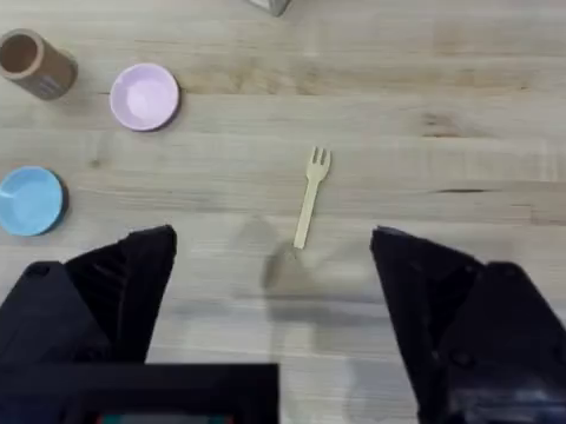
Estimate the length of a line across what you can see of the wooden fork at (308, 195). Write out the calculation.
True size ≈ 11.0 cm
Edge pixels: (293, 246), (323, 149)
Size in the image = √((323 − 293)² + (246 − 149)²) = 102 px
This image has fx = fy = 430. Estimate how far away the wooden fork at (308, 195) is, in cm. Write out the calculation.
Distance = focal length × true size ÷ size in the image = 430 × 11.0 ÷ 102 = 46.4 cm
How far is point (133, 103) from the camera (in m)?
0.493
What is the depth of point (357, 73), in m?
0.480
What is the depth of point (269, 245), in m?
0.463
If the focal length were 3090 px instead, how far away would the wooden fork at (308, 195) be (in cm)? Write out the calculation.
Distance = focal length × true size ÷ size in the image = 3090 × 11.0 ÷ 102 = 333.2 cm
